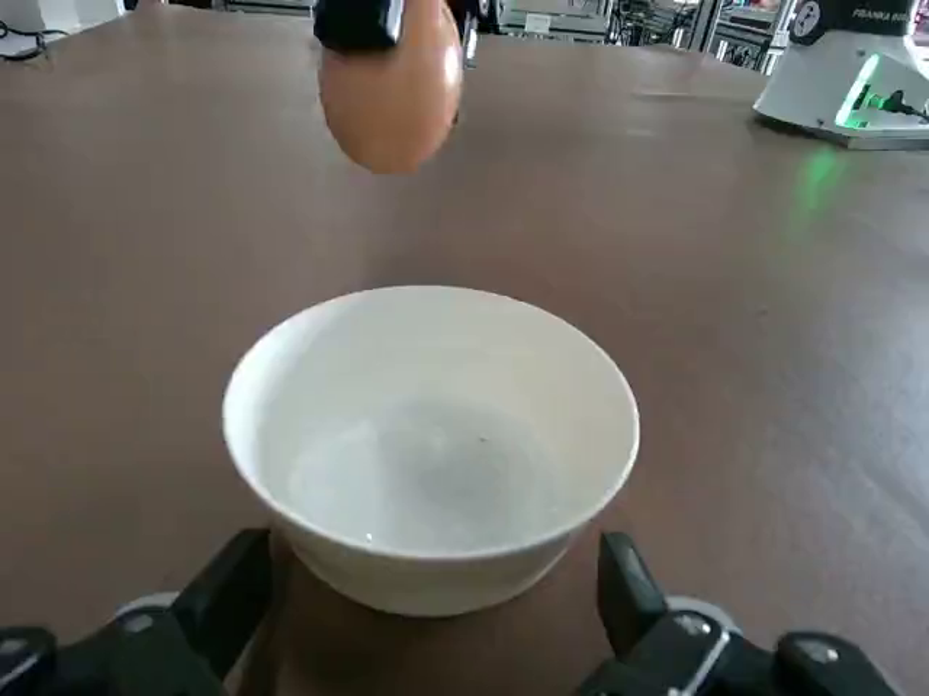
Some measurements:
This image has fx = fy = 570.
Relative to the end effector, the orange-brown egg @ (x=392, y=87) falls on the left.
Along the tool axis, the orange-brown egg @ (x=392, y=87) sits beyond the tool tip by four centimetres.
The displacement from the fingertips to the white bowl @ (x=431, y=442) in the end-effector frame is zero centimetres to the left, two centimetres up and four centimetres forward.
